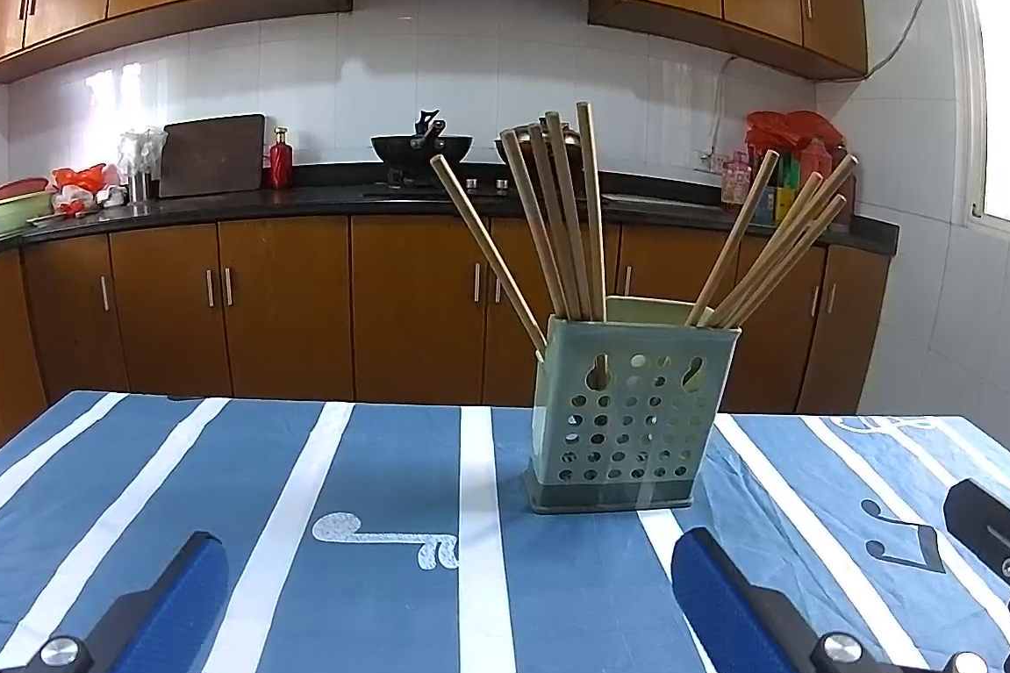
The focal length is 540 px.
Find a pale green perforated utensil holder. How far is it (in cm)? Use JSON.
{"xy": [626, 388], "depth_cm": 34.0}
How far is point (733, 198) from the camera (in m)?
1.87
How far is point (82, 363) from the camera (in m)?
1.50
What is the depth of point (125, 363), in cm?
150.9
